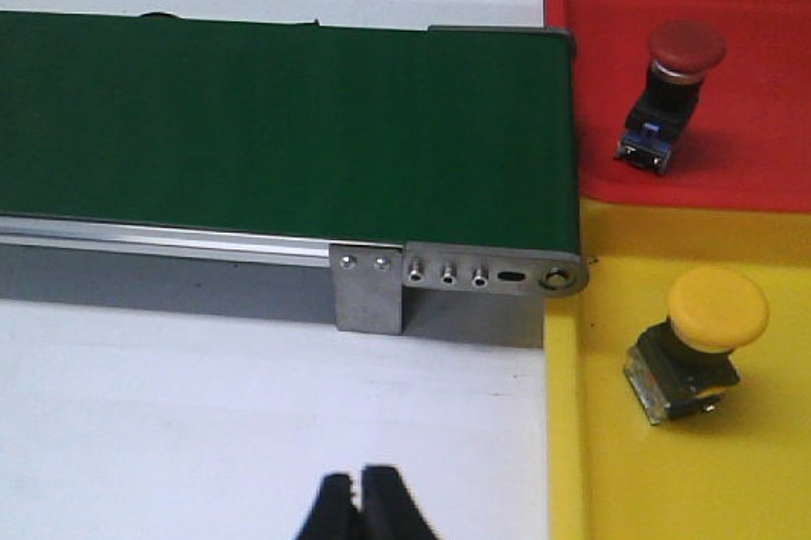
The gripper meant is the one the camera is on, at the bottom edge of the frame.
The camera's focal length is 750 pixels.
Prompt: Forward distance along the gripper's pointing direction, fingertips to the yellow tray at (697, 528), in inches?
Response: 6.9 in from the fingertips.

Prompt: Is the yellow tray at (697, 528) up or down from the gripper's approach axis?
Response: For pointing at the yellow tray at (697, 528), the required vertical shift in the gripper's frame is down.

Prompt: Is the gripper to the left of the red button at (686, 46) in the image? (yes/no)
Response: Yes.

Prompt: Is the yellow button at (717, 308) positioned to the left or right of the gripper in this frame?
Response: I'd say right.

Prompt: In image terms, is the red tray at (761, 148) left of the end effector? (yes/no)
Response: No.

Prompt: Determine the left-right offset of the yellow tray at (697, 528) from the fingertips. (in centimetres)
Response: Approximately 14.3 cm to the right.

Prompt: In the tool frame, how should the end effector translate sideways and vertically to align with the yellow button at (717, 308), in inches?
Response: Move the gripper 5.4 in to the right and 1.1 in down.

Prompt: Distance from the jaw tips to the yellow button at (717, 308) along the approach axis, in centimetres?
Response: I'd say 18.2 cm.

